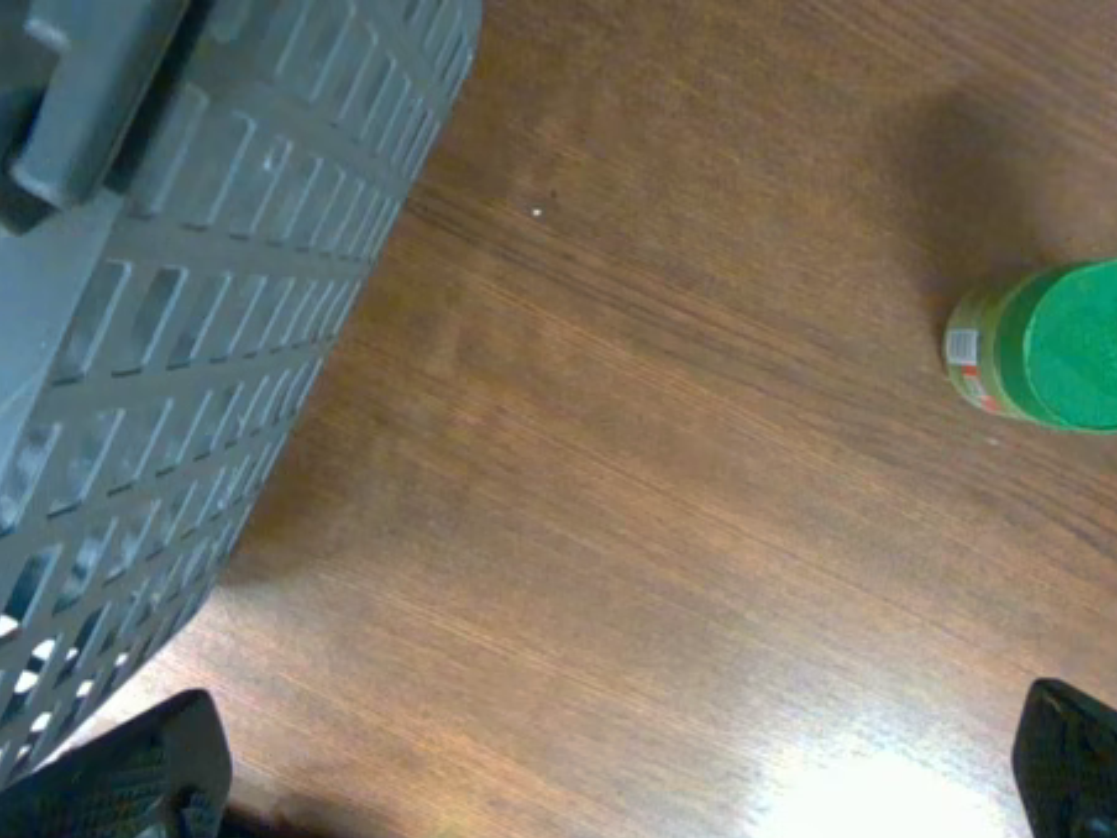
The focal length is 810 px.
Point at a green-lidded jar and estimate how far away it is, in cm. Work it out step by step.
Location: (1073, 344)
Opposite edges: (1070, 265), (1070, 431)
Size in pixels = 431 - 265 = 166 px
Real size ≈ 6.3 cm
Depth = focal length * real size / size in pixels = 810 * 6.3 / 166 = 30.7 cm
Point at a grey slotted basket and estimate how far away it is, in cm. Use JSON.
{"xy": [144, 322], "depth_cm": 18.1}
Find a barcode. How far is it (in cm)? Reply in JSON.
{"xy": [962, 337], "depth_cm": 36.1}
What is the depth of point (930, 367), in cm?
38.8
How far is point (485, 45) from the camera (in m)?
0.375
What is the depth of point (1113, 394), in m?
0.306
